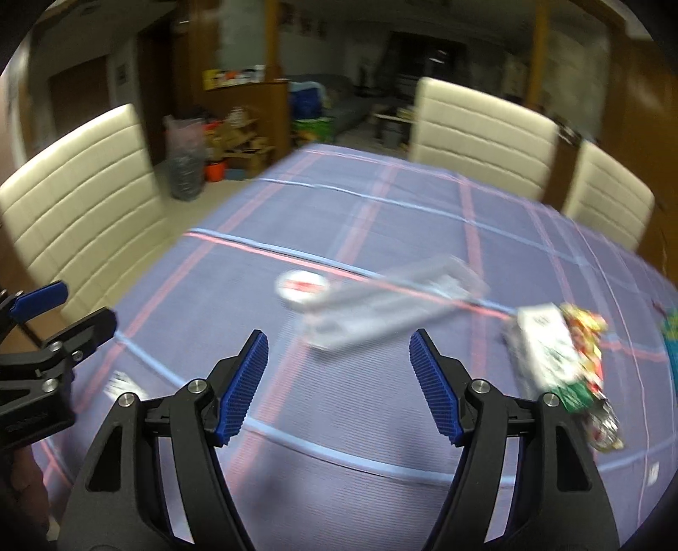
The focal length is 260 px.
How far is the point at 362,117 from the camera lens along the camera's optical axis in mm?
3795

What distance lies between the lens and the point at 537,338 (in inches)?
6.47

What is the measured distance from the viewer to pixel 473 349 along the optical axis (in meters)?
0.199

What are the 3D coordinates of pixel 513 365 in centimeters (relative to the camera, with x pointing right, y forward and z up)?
(15.7, 18.5, -8.4)

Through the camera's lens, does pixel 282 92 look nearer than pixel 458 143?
No

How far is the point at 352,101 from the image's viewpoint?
3751 mm

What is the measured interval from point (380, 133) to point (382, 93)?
8.869ft

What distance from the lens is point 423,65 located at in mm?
4081

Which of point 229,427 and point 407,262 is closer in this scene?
point 229,427

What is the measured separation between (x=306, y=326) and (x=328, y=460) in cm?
11.0

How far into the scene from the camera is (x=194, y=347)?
0.188 meters

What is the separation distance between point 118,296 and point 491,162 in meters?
1.006

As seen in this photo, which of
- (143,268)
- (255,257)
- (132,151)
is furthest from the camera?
(143,268)

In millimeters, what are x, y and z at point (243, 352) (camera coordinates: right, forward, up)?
(-37, 93, -31)

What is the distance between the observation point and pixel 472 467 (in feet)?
0.143

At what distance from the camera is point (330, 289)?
232 millimetres

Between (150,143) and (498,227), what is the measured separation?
3.676 metres
